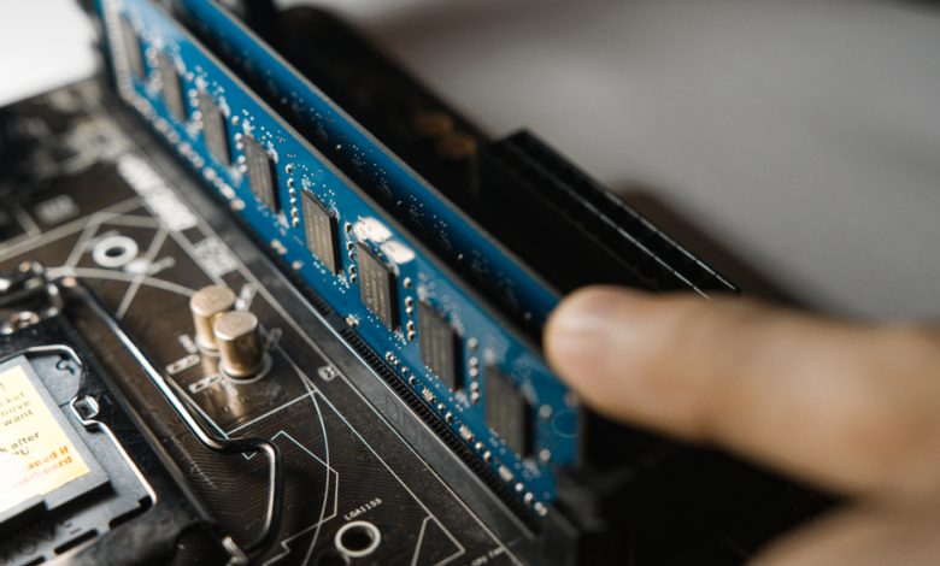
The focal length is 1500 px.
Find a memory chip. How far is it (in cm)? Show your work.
Location: (507, 412)
Edges: (488, 366), (526, 455)
Apparent size = √((526 - 488)² + (455 - 366)²) = 97 px
Actual size ≈ 1.1 cm
Depth = focal length × actual size / apparent size = 1500 × 1.1 / 97 = 17.0 cm
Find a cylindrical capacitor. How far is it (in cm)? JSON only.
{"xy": [239, 343], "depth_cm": 19.9}
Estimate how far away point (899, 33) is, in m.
0.186
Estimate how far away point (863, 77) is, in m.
0.194
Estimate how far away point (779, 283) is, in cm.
22.1
